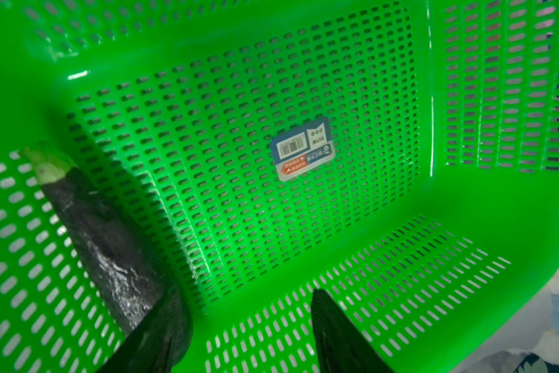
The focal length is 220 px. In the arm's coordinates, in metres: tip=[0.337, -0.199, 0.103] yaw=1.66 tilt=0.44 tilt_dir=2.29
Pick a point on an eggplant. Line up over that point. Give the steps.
Eggplant: at (130, 276)
Where the gripper would land: (209, 218)
Error right in the image ~ -0.055 m
Error up in the image ~ -0.019 m
Image right, in the arm's axes = (cos(yaw), sin(yaw)) = (cos(1.66), sin(1.66)) = (-0.089, 0.996)
Image up, in the arm's axes = (-sin(yaw), cos(yaw)) = (-0.996, -0.089)
Move = error right * image right + error up * image up = -0.055 * (-0.089, 0.996) + (-0.019) * (-0.996, -0.089) = (0.024, -0.053) m
Goal = tip + move = (0.337, -0.199) + (0.024, -0.053) = (0.361, -0.252) m
Distance to move = sqrt(0.024**2 + (-0.053)**2) = 0.058 m
Already lined up (within 0.02 m)? 0.058 >= 0.02, so no
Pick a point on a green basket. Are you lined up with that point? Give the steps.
Green basket: at (161, 73)
Where the gripper would land: (209, 218)
Error right in the image ~ -0.027 m
Error up in the image ~ 0.099 m
Image right, in the arm's axes = (cos(yaw), sin(yaw)) = (cos(1.66), sin(1.66)) = (-0.089, 0.996)
Image up, in the arm's axes = (-sin(yaw), cos(yaw)) = (-0.996, -0.089)
Move = error right * image right + error up * image up = -0.027 * (-0.089, 0.996) + 0.099 * (-0.996, -0.089) = (-0.096, -0.036) m
Goal = tip + move = (0.337, -0.199) + (-0.096, -0.036) = (0.241, -0.235) m
Distance to move = sqrt((-0.096)**2 + (-0.036)**2) = 0.103 m
Lined up (within 0.02 m)? 0.103 >= 0.02, so no
